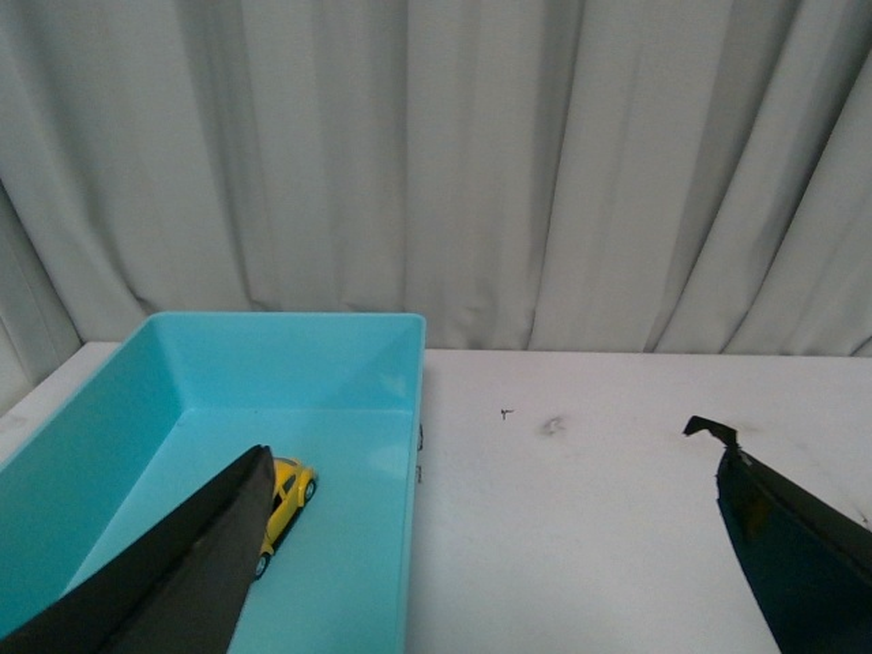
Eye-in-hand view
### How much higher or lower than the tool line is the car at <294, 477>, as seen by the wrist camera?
Down: 21.8cm.

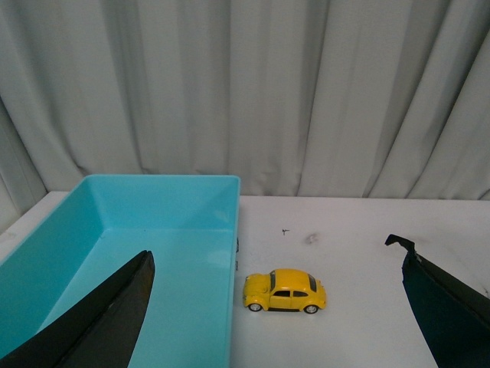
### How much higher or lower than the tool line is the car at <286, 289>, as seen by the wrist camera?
Down: 21.6cm.

